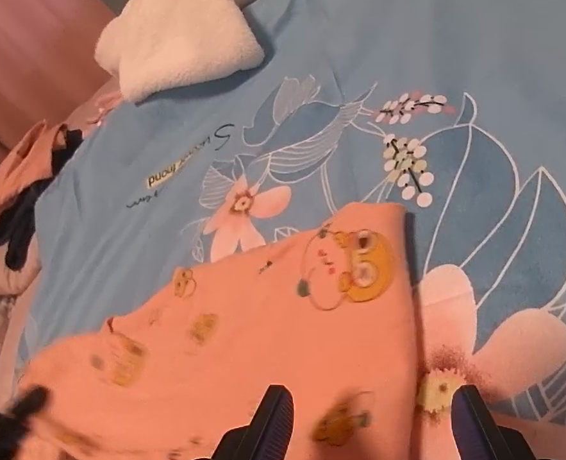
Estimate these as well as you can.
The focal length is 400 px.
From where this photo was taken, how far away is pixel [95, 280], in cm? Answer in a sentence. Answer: Pixel [95, 280] lies at roughly 44.9 centimeters from the camera.
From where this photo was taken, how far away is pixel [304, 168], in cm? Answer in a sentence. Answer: Pixel [304, 168] lies at roughly 27.1 centimeters from the camera.
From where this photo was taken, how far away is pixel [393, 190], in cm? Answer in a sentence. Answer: Pixel [393, 190] lies at roughly 19.5 centimeters from the camera.
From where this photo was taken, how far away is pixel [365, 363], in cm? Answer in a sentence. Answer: Pixel [365, 363] lies at roughly 14.6 centimeters from the camera.
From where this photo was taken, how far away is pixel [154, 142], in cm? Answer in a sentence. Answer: Pixel [154, 142] lies at roughly 54.7 centimeters from the camera.
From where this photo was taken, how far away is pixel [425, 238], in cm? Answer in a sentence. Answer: Pixel [425, 238] lies at roughly 16.9 centimeters from the camera.
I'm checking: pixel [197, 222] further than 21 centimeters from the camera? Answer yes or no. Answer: yes
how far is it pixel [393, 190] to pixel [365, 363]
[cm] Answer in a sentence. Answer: The estimated distance from pixel [365, 363] to pixel [393, 190] is 9.1 centimeters.
